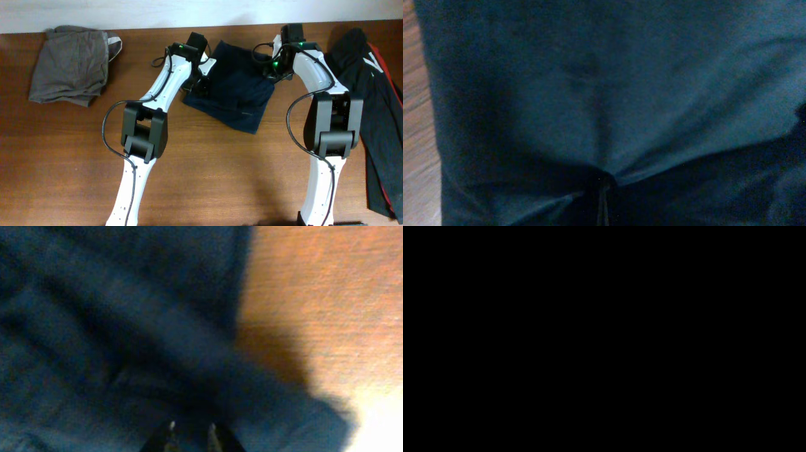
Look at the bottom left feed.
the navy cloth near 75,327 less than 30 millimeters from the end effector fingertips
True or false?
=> False.
